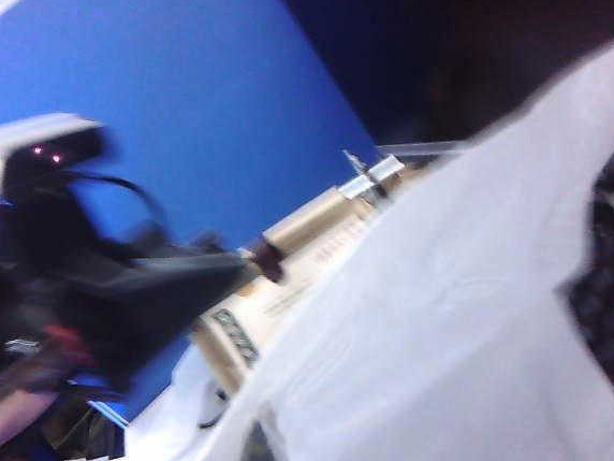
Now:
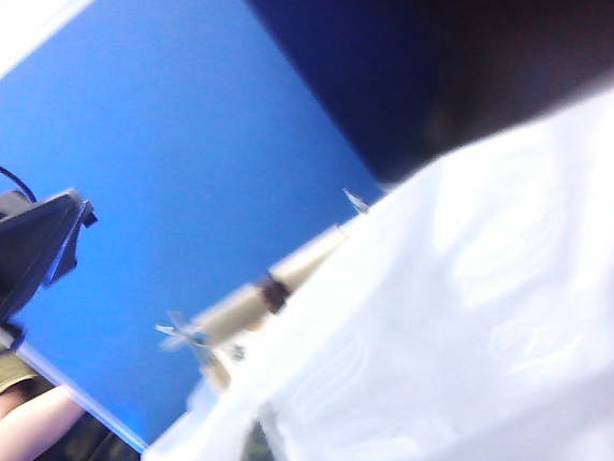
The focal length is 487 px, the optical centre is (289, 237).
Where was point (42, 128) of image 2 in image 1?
[20, 89]
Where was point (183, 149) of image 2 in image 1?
[168, 116]
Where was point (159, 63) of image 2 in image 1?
[144, 24]
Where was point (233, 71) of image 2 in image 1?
[221, 35]
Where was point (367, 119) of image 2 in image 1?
[369, 76]
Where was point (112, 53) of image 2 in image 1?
[94, 11]
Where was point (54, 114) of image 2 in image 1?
[32, 74]
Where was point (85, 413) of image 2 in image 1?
hidden
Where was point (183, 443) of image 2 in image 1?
[168, 417]
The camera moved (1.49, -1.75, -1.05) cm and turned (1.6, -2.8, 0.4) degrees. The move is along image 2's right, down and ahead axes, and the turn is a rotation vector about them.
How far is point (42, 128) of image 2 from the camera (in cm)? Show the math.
Match in image 1: (20, 89)
Lens distortion: small
Corrected for the turn = (20, 89) rotated by (-1.6, 2.8, -0.4) degrees = (51, 109)
Disparity in y = 109 − 128 = -19 px
Pixels from centre = 109 − 237 = -128 px
Depth = (focal length × move down − pixels from centre × move ahead) / disparity = (487 × (-1.75) − (-128) × (-1.05)) / (-19) = (-852.25 − 134.4) / (-19) = -986.65 / (-19) = 51.9 cm
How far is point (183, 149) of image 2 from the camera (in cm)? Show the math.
Match in image 1: (168, 116)
Lens distortion: small
Corrected for the turn = (168, 116) rotated by (-1.6, 2.8, -0.4) degrees = (193, 132)
Disparity in y = 132 − 149 = -17 px
Pixels from centre = 132 − 237 = -105 px
Depth = (focal length × move down − pixels from centre × move ahead) / disparity = (487 × (-1.75) − (-105) × (-1.05)) / (-17) = (-852.25 − 110.25) / (-17) = -962.5 / (-17) = 56.6 cm
